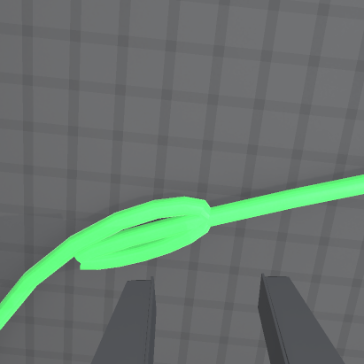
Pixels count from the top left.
* **Euclidean distance the surface at 108,54 to the surface at 244,67 (centimetres):** 4
* **Euclidean distance the surface at 281,58 to the surface at 42,205 (centimetres):** 9
* **Euclidean distance the surface at 82,312 to the surface at 28,355 (centimetres):** 3
* **the surface at 42,205 observed depth (centimetres):** 13
* **the surface at 244,67 depth estimate (centimetres):** 12
